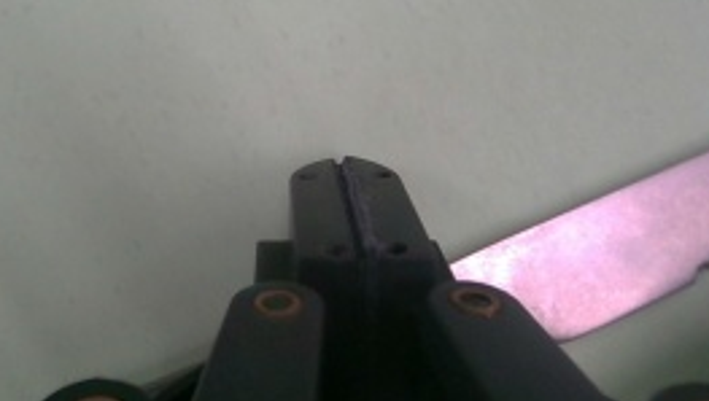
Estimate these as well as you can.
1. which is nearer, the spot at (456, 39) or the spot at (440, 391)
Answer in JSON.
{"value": "spot at (440, 391)"}
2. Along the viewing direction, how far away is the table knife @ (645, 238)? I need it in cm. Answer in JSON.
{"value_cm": 11.6}
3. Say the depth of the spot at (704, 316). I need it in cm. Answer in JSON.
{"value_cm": 10.0}
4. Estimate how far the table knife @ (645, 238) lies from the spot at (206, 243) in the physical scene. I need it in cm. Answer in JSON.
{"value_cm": 8.3}
